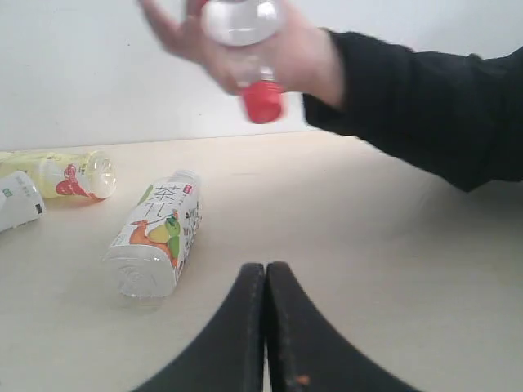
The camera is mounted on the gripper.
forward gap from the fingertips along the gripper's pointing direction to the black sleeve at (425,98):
0.238 meters.
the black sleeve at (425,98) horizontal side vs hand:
Right.
